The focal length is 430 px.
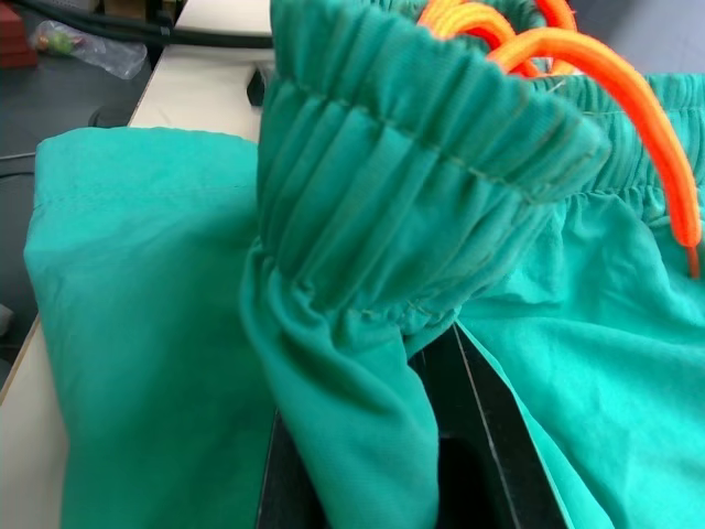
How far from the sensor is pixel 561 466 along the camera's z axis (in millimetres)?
81

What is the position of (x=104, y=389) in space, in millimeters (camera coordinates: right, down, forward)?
(-58, 30, 100)

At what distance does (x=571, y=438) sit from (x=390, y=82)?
0.077 m

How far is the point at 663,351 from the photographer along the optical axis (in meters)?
0.096

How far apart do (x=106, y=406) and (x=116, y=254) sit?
0.146 ft

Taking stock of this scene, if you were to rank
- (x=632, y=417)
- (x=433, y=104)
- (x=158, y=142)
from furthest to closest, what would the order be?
(x=158, y=142) > (x=632, y=417) > (x=433, y=104)

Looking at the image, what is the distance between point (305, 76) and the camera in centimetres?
5.8

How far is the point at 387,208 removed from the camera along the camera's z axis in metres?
0.058

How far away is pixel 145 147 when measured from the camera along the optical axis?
0.157 m

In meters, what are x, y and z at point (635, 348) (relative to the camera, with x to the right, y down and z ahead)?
(0.063, 0.020, 0.096)

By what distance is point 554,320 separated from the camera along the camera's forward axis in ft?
0.322

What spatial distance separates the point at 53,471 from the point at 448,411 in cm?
9.7

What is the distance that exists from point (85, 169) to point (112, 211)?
0.023 m

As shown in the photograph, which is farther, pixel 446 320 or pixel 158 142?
pixel 158 142

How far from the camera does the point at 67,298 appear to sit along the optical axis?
0.369ft

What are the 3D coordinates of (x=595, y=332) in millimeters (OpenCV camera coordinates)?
(54, 16, 97)

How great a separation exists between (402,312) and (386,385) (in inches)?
0.42

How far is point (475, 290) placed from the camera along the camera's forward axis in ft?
0.208

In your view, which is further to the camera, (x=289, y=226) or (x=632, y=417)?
(x=632, y=417)

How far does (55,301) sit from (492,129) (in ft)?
0.377

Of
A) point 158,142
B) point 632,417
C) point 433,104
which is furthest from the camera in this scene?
point 158,142

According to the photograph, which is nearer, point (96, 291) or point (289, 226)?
point (289, 226)

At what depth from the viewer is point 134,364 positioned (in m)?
0.102
